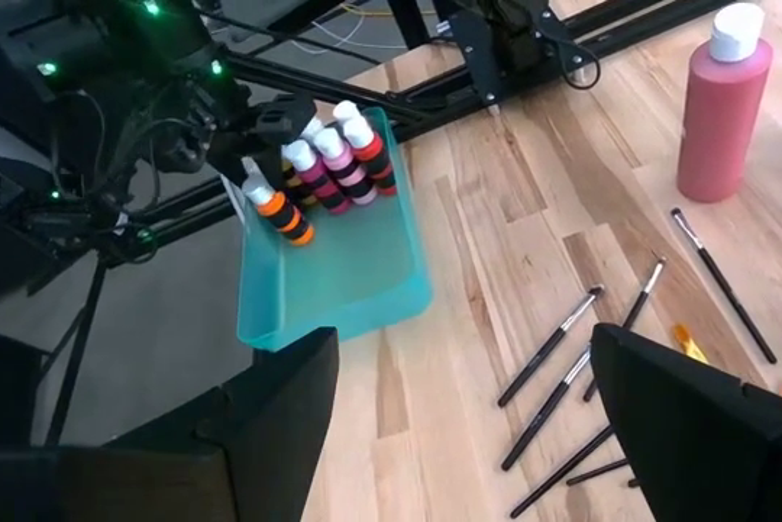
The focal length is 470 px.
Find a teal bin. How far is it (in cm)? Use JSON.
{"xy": [348, 282], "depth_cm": 51.7}
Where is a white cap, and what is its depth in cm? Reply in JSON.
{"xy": [733, 31], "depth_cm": 29.8}
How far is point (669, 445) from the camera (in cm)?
7.8
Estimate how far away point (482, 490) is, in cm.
36.1
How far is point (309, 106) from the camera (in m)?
0.421
